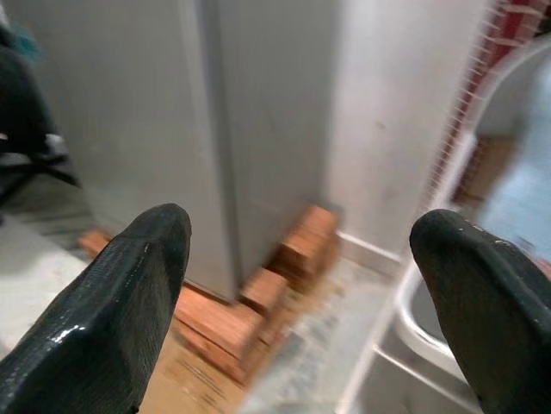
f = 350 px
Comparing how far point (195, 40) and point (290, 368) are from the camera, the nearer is point (195, 40).
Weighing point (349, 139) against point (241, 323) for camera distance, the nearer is point (241, 323).
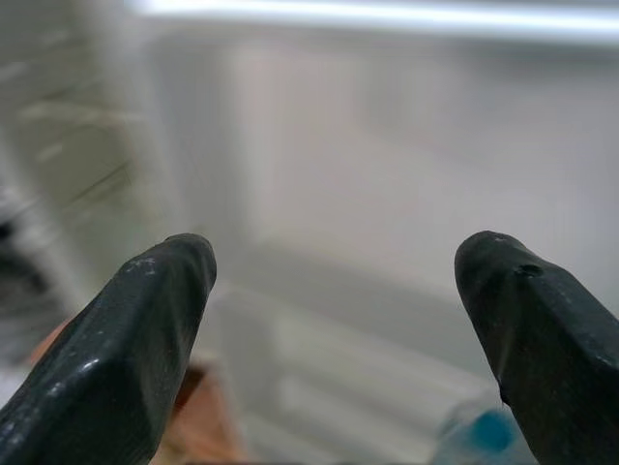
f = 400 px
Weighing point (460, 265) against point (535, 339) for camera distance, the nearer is point (535, 339).
